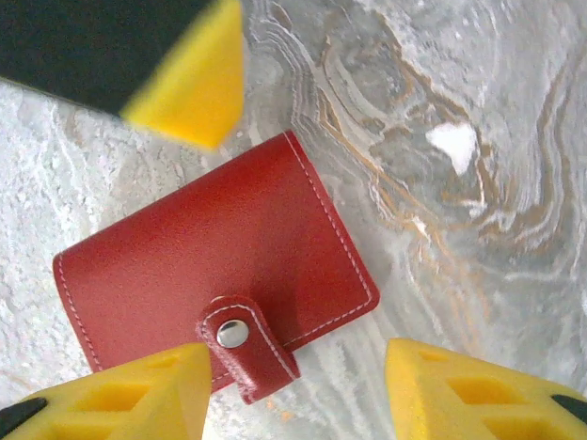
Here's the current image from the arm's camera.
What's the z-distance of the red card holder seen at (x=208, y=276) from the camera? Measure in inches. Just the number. 5.2
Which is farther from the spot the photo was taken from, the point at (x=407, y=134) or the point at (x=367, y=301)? point at (x=407, y=134)
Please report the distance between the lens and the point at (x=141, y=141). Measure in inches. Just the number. 6.4
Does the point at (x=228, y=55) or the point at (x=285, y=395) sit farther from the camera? point at (x=285, y=395)
